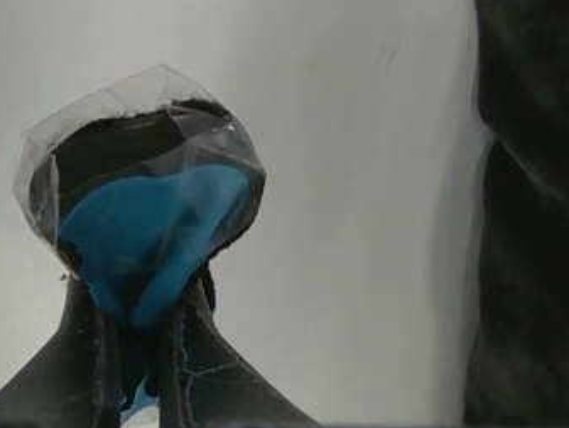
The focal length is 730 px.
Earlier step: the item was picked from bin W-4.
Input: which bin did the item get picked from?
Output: W-4
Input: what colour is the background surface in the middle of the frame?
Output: light grey
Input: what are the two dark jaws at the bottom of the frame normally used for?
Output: gripping and holding objects
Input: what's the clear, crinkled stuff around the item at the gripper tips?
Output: looks like clear plastic wrapping
Input: What's the camera depth reading for the spot at x=149, y=200, in millimetres? Just the number.
Output: 100
Input: What distance separates the spot at pixel x=488, y=60 from the camera, in millimetres? Just the number.
Output: 438
